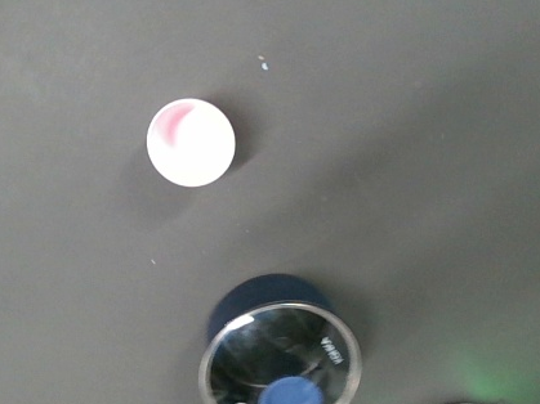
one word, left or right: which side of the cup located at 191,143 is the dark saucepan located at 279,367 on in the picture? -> Right
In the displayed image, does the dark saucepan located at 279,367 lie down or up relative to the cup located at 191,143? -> Down
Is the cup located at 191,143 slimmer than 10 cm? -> Yes
